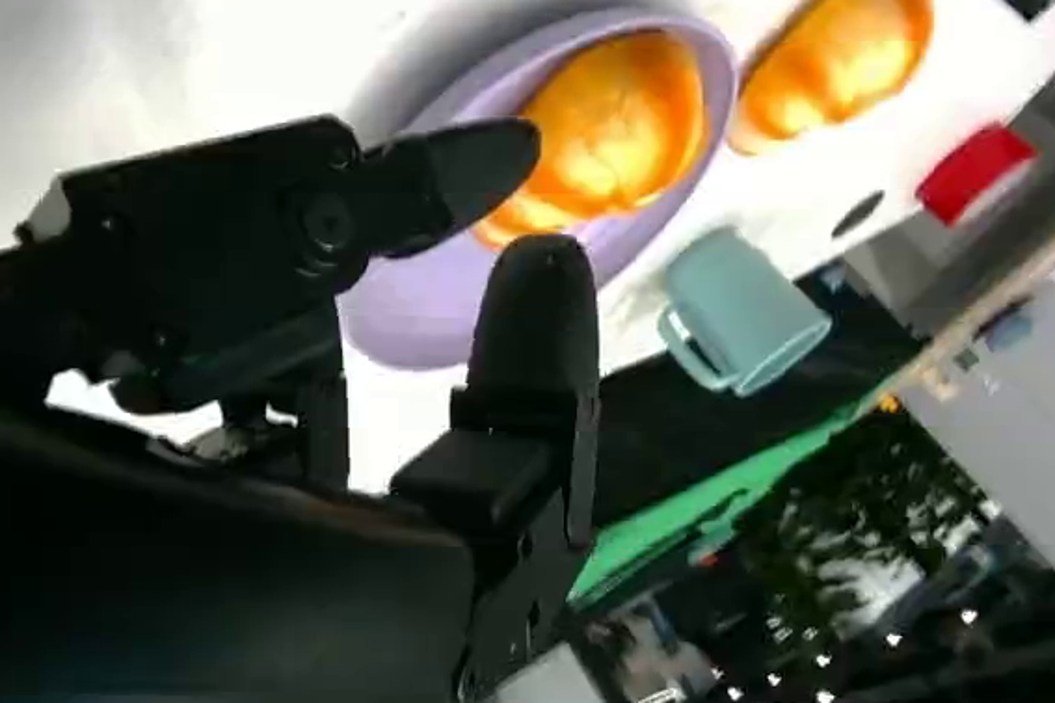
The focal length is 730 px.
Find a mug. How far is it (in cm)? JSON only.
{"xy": [750, 322], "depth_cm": 47.2}
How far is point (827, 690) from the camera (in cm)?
416.5
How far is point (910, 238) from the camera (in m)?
1.92
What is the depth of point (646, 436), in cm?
97.4
